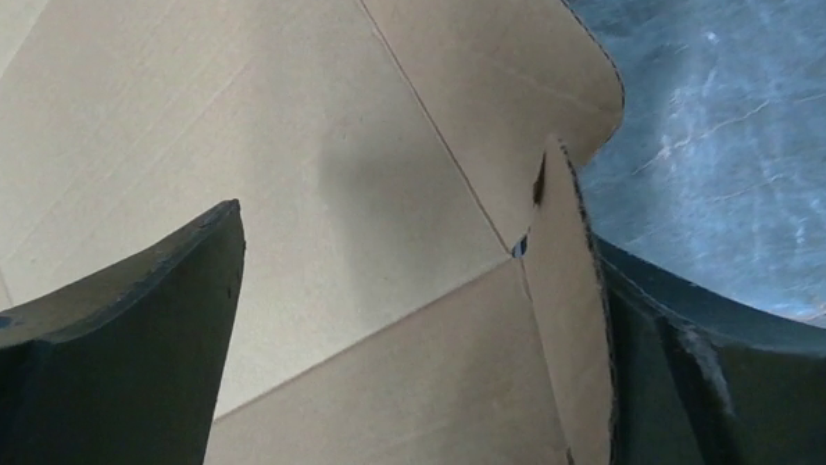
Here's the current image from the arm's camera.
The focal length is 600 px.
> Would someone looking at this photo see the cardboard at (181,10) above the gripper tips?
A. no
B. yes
B. yes
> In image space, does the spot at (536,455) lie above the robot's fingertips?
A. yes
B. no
B. no
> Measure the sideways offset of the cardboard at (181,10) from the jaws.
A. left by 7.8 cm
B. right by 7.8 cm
A. left by 7.8 cm
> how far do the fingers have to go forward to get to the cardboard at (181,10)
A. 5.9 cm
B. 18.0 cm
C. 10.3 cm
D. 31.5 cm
C. 10.3 cm
